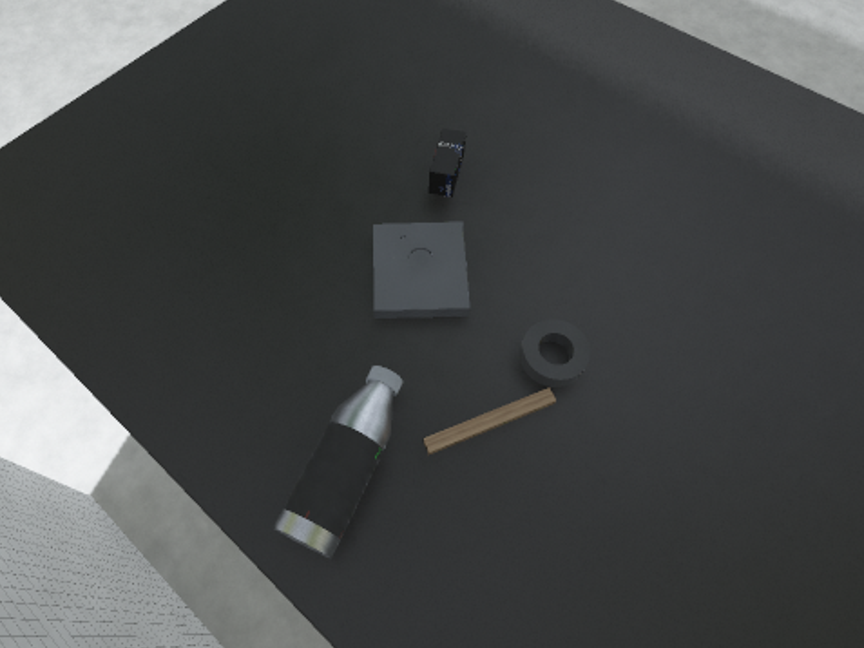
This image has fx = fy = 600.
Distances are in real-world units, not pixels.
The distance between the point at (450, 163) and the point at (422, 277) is 133 millimeters.
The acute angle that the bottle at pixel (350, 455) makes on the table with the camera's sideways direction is 66 degrees.
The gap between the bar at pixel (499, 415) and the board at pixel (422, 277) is 97 millimeters.
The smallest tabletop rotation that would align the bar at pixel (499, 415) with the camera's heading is 62 degrees.
